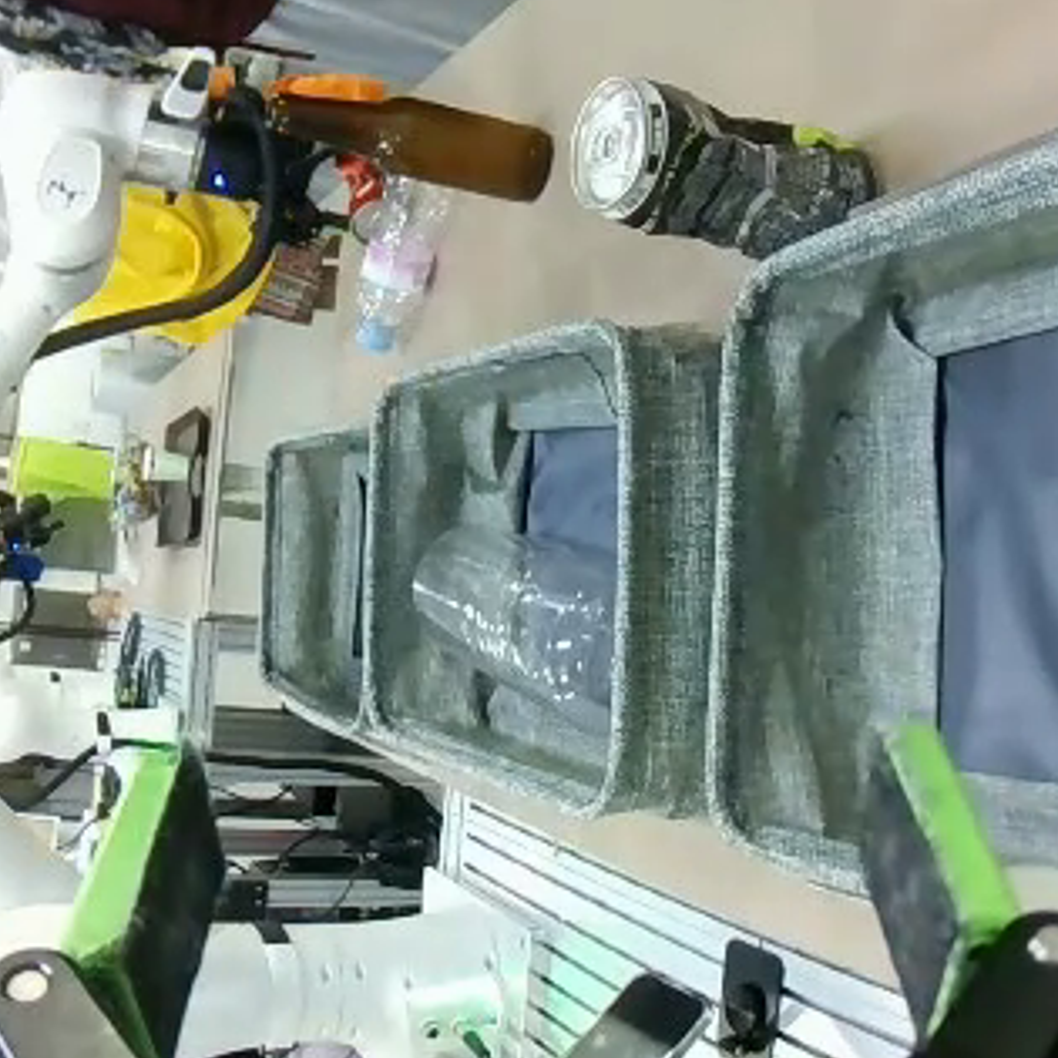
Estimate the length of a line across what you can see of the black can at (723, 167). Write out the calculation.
Real span: about 5.2 cm
Opposite edges: (702, 241), (737, 119)
Span in pixels = sqrt((737 - 702)^2 + (241 - 119)^2) = 127 px
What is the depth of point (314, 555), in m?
1.059
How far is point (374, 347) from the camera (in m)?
1.043
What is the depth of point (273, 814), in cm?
256.3
